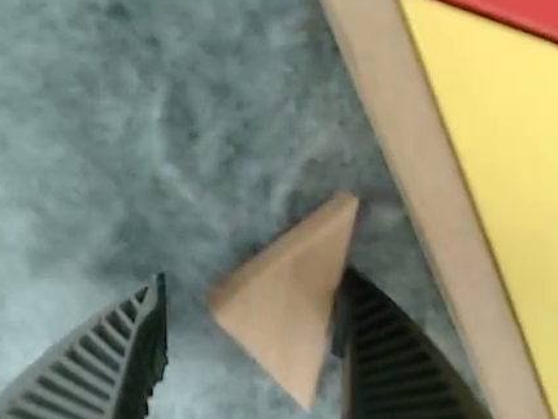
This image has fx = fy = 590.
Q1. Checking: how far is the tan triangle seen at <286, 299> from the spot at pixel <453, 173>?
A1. 35 millimetres

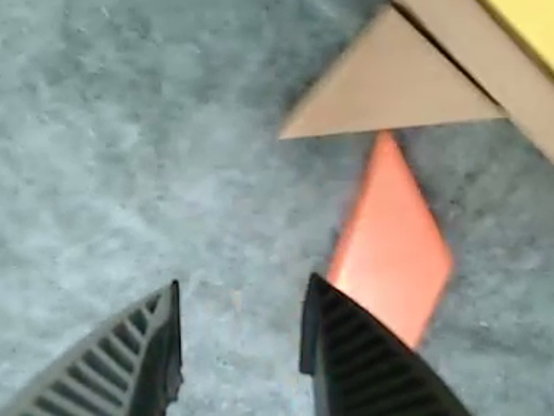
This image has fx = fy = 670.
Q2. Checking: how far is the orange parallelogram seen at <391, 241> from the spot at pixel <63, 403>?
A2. 79 millimetres

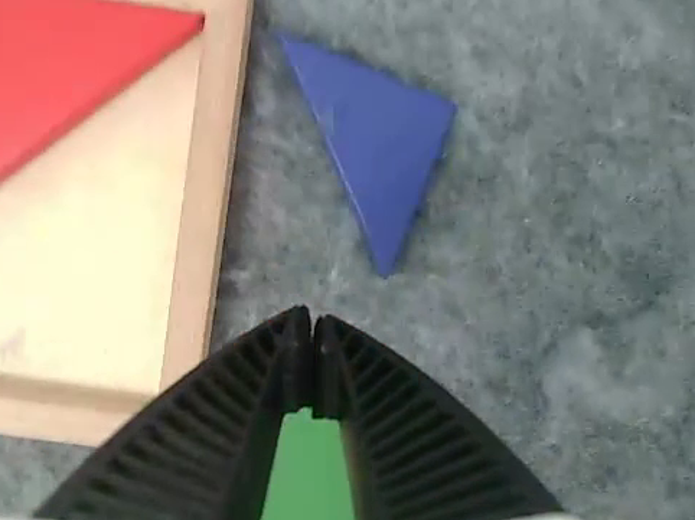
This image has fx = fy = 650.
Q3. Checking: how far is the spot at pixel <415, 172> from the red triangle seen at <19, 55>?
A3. 101 millimetres

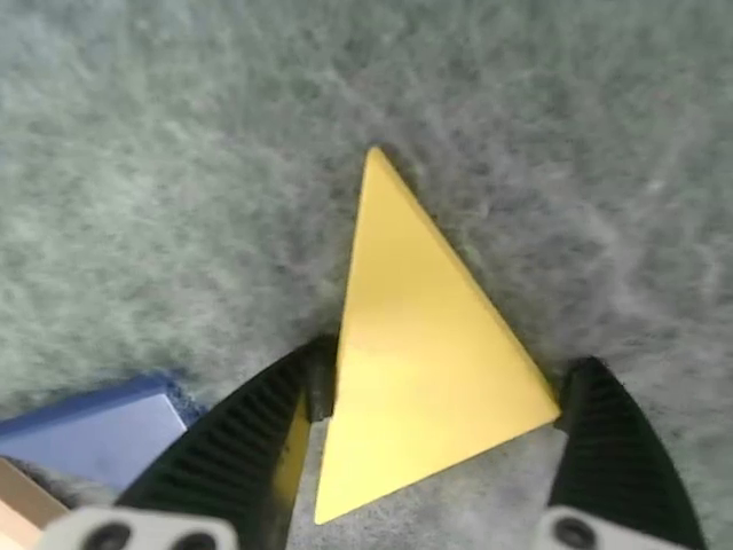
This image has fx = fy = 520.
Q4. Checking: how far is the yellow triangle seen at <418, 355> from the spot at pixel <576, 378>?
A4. 33 millimetres

